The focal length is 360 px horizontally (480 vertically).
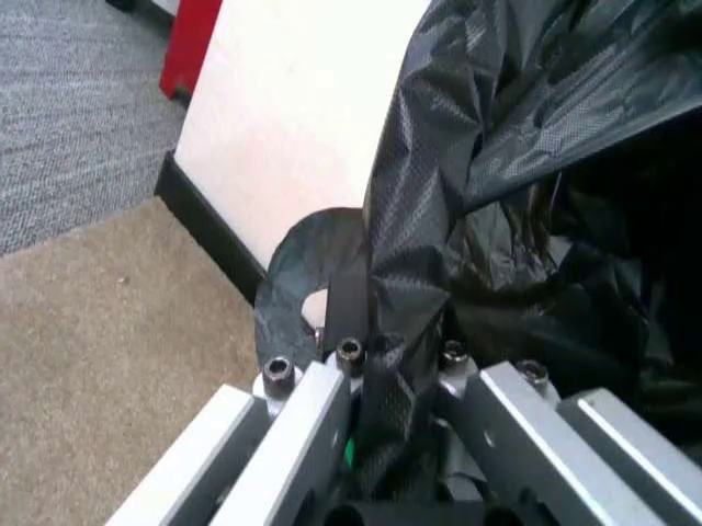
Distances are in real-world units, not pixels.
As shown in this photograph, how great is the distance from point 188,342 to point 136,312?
6.5 cm

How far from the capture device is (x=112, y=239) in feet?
1.511

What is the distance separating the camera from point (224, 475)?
0.072 meters

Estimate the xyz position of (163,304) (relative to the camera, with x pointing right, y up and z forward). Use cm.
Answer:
(-23.7, -3.7, 45.8)

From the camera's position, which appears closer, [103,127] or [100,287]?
[100,287]

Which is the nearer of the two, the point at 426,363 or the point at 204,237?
the point at 426,363

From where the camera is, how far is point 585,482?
0.059 m

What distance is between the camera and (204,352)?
0.455 metres

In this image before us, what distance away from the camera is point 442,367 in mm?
98

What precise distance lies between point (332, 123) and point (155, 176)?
1.066 ft

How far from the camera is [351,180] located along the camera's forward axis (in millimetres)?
430

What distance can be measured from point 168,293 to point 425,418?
0.454m

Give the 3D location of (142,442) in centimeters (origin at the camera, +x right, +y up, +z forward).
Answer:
(-21.2, -13.6, 36.4)

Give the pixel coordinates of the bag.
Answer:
[494, 164]

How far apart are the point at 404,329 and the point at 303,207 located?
0.387 metres

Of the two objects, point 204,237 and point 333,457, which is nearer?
point 333,457

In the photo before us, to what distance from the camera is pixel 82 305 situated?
1.299ft

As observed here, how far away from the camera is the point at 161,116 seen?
65.2 cm
